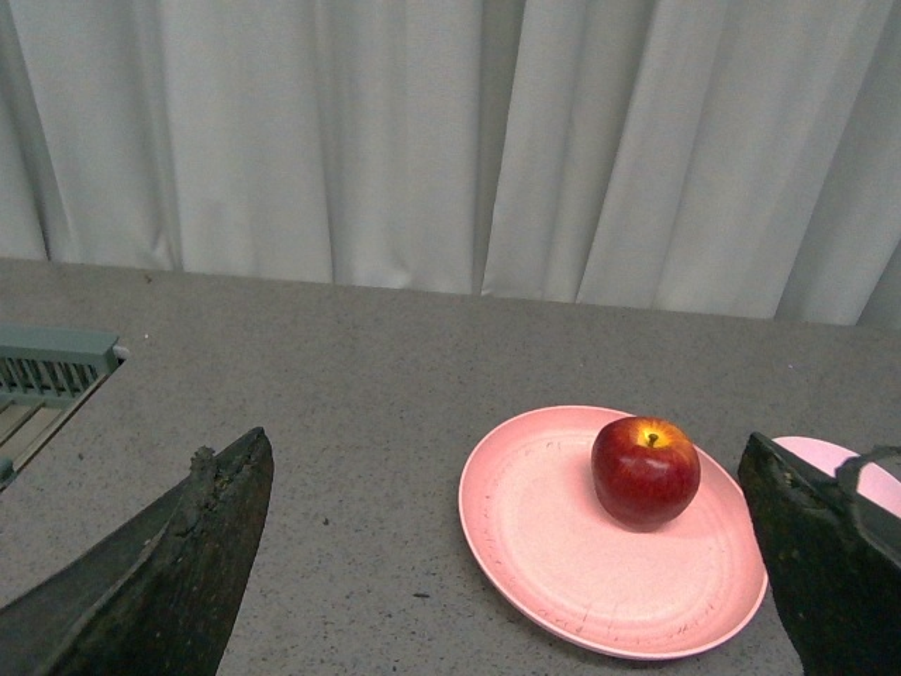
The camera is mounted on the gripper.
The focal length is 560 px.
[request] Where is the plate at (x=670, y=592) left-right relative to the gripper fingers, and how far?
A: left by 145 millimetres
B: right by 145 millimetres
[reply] B
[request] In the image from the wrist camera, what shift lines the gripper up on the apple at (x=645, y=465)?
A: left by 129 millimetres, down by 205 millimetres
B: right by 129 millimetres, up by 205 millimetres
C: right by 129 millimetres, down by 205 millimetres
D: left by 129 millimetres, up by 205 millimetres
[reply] C
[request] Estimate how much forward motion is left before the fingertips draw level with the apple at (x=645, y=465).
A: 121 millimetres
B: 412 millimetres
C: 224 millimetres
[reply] C
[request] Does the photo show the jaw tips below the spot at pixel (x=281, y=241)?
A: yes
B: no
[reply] A
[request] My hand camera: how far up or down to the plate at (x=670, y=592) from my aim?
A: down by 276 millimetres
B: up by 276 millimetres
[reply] A
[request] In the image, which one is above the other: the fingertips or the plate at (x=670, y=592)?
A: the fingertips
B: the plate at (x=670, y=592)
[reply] A
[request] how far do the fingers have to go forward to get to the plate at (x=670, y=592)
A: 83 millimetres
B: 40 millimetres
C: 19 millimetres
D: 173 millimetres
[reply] D
